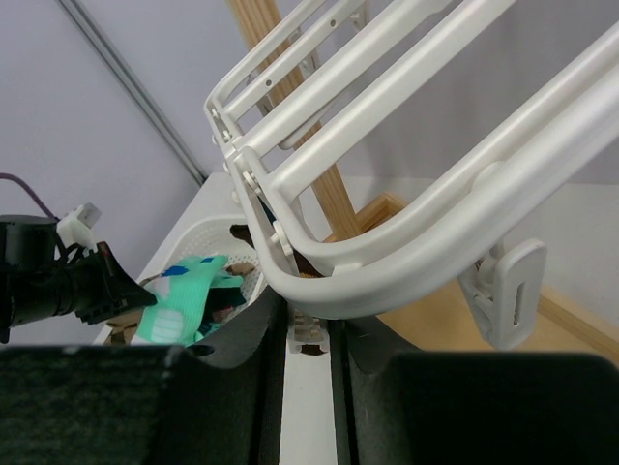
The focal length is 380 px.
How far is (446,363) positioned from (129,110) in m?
1.01

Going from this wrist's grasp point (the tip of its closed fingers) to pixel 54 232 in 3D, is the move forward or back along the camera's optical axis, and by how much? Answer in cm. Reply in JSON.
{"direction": "forward", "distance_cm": 28.3}

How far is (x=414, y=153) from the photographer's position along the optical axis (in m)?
0.73

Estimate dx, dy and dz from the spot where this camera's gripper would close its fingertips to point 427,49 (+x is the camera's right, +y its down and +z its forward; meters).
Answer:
(0.052, -0.099, 0.017)

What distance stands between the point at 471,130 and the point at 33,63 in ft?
2.69

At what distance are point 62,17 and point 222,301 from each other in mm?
645

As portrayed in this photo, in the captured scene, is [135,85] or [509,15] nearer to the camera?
[509,15]

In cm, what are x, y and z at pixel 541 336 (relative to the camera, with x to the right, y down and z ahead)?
(31.0, 13.8, 51.0)

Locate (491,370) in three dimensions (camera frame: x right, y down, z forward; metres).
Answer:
(0.016, 0.012, 0.034)

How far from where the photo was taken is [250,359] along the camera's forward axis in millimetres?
67

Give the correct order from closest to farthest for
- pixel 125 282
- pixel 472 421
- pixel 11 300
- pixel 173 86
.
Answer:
1. pixel 472 421
2. pixel 11 300
3. pixel 125 282
4. pixel 173 86

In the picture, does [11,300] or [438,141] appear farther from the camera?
[438,141]

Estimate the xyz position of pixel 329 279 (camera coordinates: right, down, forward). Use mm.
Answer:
(4, 11, 92)

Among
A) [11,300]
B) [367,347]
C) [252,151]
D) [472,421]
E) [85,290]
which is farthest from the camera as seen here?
[85,290]

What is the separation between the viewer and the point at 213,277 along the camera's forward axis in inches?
24.24

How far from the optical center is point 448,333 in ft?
1.81

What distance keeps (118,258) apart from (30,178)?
0.26 metres

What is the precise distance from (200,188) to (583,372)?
107.6 cm

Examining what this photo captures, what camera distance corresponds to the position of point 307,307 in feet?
0.32

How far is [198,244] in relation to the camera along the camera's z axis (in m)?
0.81

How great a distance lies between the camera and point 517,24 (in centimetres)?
49.0

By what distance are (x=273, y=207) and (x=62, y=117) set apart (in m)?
0.83

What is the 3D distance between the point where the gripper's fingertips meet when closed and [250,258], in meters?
0.65

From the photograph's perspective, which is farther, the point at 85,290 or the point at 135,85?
the point at 135,85

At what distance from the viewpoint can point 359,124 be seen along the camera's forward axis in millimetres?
171

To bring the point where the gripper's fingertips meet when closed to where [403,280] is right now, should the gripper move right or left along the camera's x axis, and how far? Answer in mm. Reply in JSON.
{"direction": "right", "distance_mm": 21}

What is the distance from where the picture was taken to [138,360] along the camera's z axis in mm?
34
